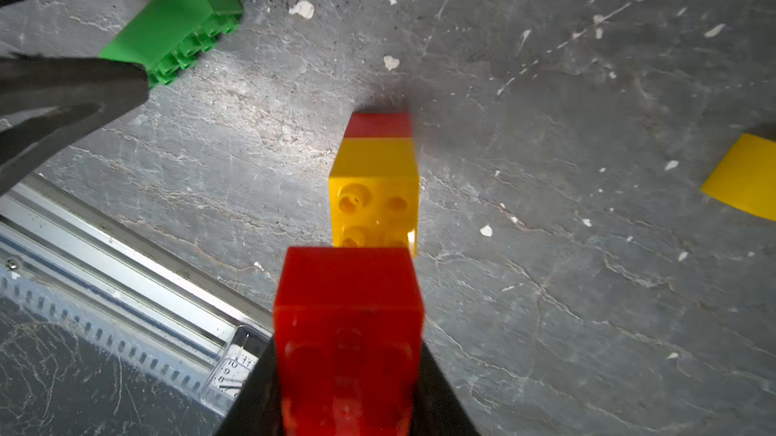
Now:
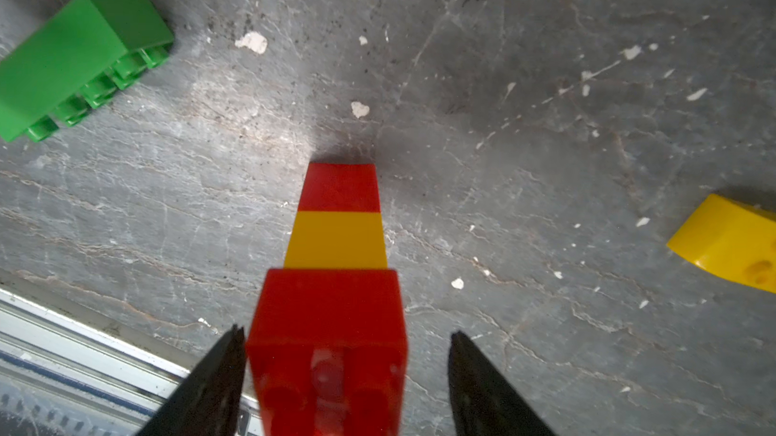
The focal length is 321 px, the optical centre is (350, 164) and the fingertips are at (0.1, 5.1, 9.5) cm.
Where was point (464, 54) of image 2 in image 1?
[482, 7]
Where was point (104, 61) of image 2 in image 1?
[195, 20]
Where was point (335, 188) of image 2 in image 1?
[370, 126]
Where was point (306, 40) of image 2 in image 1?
[346, 4]
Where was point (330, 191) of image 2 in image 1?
[366, 127]
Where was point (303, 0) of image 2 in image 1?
out of view
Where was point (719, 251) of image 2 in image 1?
[755, 190]
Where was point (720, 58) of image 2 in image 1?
out of view
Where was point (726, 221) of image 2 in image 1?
[760, 159]
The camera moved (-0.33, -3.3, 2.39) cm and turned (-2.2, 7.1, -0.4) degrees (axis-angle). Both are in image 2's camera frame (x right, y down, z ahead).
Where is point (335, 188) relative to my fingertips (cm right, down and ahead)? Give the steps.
In image 1: (370, 126)
Lens distortion: small
With the camera's turn undone = (370, 126) rotated by (2.2, -7.1, 0.4) degrees = (330, 113)
Parallax in y = 113 - 188 = -75 px
Pixels from centre = 113 - 164 = -51 px
Depth = (focal length * move down - pixels from centre * move ahead) / parallax = (321 * (-3.3) - (-51) * 2.39) / (-75) = (-1059.3 - (-121.89)) / (-75) = -937.41 / (-75) = 12.5 cm
Right of the camera = (x - centre x) * depth / focal length = (335 - 350) * 12.5 / 321 = -0.6 cm
Down from the camera = (y - centre y) * depth / focal length = (188 - 164) * 12.5 / 321 = 0.9 cm
Offset = (right, down, depth) - fingertips = (-0.6, 0.9, 12.5) - (0.1, 5.1, 9.5) = (-0.7, -4.2, 3.0) cm
Would closing now pinch that exact spot? no
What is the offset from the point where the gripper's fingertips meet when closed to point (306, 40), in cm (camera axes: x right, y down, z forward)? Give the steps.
In image 1: (346, 4)
Lens distortion: small
With the camera's turn undone = (346, 4) rotated by (2.2, -7.1, 0.4) degrees = (307, -13)
Parallax in y = -13 - 40 = -53 px
Pixels from centre = -13 - 164 = -177 px
Depth = (focal length * move down - pixels from centre * move ahead) / parallax = (321 * (-3.3) - (-177) * 2.39) / (-53) = (-1059.3 - (-423.03)) / (-53) = -636.27 / (-53) = 12.0 cm
Right of the camera: about -1.6 cm
Down from the camera: about -4.4 cm
Offset = (right, down, depth) - fingertips = (-1.6, -4.4, 12.0) - (0.1, 5.1, 9.5) = (-1.7, -9.5, 2.5) cm
Would closing now pinch that exact spot? no
